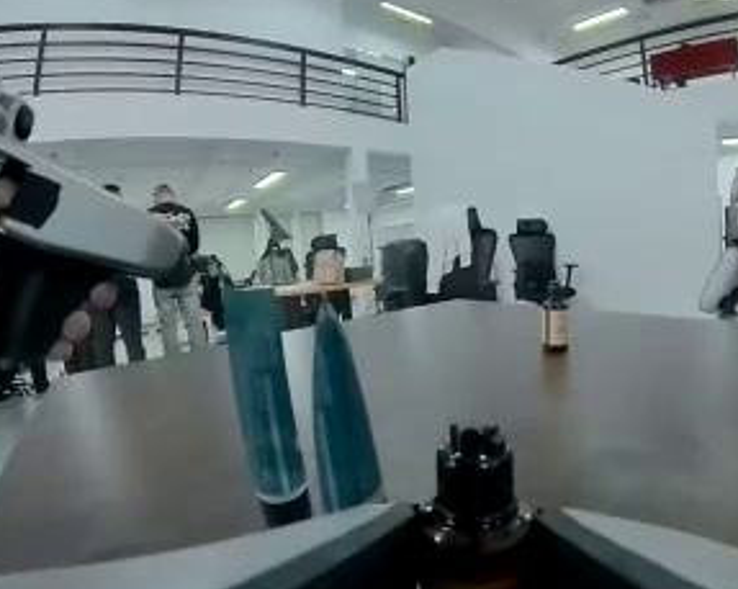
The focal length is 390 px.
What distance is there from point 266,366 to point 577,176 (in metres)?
4.02

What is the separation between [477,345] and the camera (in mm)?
472

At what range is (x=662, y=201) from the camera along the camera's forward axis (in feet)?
9.04

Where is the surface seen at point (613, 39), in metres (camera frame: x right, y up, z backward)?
(4.604, 5.403, -6.155)

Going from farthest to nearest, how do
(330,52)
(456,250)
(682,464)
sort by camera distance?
(330,52)
(456,250)
(682,464)

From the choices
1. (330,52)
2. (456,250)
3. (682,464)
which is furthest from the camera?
(330,52)

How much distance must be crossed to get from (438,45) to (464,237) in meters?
6.47

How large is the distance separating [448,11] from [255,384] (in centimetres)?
776.2

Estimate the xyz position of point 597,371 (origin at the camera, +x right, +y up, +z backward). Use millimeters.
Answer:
(212, -73, -317)

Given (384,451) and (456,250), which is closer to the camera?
(384,451)

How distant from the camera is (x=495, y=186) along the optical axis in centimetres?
420.2

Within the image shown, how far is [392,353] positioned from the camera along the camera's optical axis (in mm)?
489

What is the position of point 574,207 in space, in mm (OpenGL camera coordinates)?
(1994, 911, -3450)

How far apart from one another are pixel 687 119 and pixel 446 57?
3112 mm

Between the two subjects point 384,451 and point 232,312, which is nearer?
point 232,312

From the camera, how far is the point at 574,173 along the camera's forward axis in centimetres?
340.3

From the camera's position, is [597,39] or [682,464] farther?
[597,39]

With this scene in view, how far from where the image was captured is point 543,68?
138.13 inches

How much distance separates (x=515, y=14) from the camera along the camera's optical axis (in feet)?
21.93

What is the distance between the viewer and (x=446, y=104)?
4.68 meters

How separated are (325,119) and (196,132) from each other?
5.097 feet

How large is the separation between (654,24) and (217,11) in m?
7.51

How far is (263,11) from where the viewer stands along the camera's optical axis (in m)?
4.58
